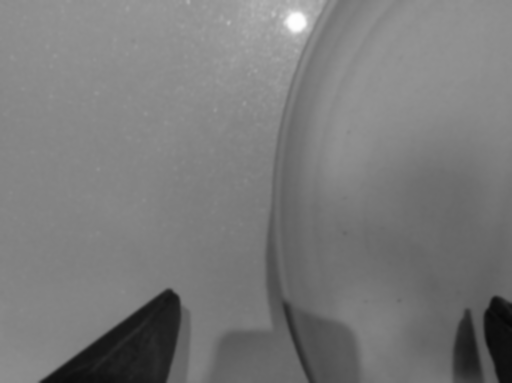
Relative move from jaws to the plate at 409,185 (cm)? right 2.5 centimetres, up 2.4 centimetres and forward 2.6 centimetres
